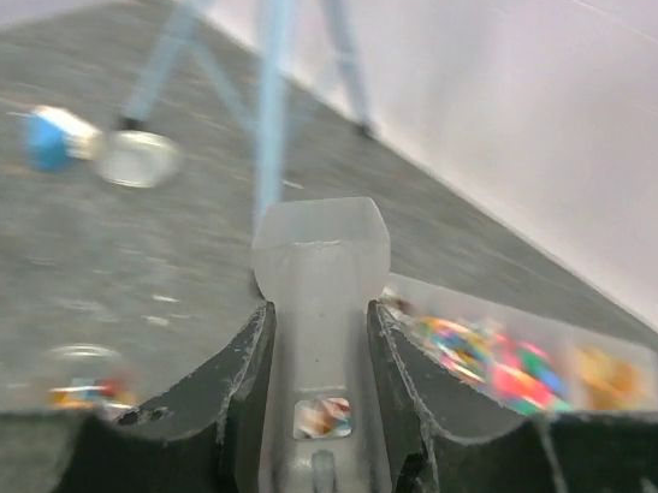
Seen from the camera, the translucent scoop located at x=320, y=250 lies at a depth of 14.2 cm.
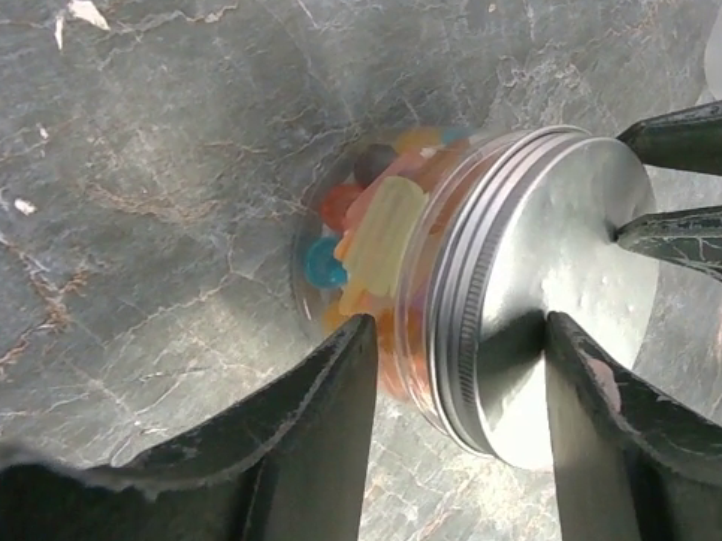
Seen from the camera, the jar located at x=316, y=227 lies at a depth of 18.5 cm.
